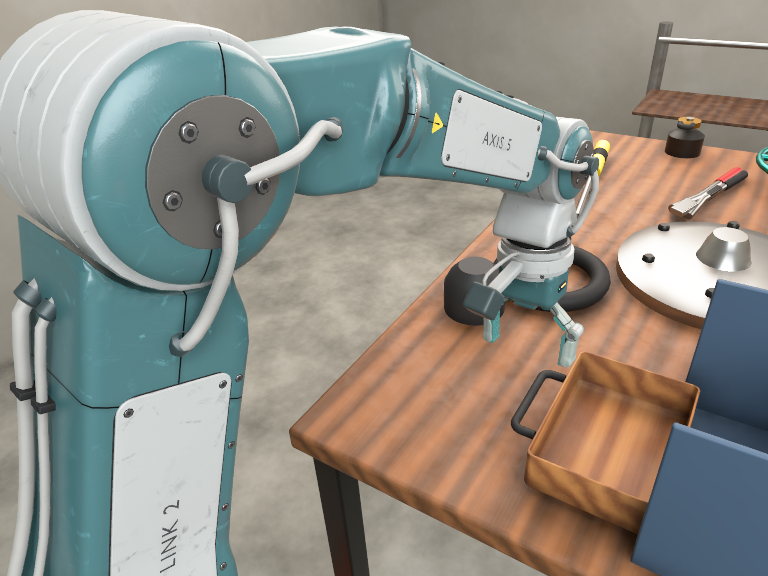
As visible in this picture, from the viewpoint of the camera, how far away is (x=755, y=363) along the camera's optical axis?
0.751 metres

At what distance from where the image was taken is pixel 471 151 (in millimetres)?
374

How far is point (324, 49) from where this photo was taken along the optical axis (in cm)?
26.5

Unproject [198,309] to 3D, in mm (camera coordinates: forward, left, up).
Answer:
(249, 78, -9)

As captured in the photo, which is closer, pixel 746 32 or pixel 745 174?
pixel 745 174

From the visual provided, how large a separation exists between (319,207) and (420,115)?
301.2 cm

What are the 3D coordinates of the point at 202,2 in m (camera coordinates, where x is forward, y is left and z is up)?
(2.591, 0.797, 1.254)

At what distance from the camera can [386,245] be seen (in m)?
2.884

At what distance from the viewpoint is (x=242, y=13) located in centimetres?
279.3

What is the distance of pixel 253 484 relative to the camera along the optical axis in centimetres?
175.1

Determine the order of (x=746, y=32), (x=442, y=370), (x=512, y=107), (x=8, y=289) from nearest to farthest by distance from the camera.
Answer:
(x=512, y=107)
(x=442, y=370)
(x=8, y=289)
(x=746, y=32)

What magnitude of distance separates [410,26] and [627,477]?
136.99 inches

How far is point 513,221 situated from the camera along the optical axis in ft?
1.707

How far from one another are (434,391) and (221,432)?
64.4 centimetres

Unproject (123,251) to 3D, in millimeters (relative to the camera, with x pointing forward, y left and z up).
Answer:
(204, 90, 13)

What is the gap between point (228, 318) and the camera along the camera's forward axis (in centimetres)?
26.3

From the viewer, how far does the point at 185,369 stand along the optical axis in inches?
10.05

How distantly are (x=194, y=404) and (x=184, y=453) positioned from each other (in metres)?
0.025

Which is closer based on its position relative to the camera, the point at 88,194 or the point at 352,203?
the point at 88,194

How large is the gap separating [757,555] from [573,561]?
18.5 cm

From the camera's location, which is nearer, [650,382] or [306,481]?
[650,382]

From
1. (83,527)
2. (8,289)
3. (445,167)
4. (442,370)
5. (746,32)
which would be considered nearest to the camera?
(83,527)

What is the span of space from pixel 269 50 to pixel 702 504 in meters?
0.563
